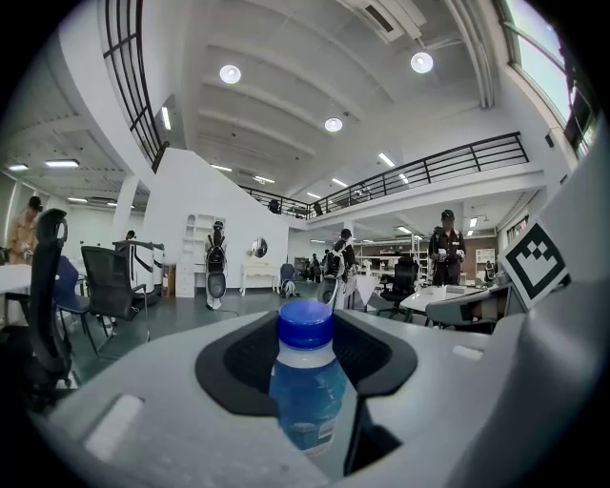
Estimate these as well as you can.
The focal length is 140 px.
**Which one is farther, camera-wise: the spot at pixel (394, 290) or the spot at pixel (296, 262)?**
Looks like the spot at pixel (296, 262).

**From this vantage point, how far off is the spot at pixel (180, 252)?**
It's roughly 2.77 m from the lens.

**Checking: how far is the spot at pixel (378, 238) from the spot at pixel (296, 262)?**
5.07 m or so.

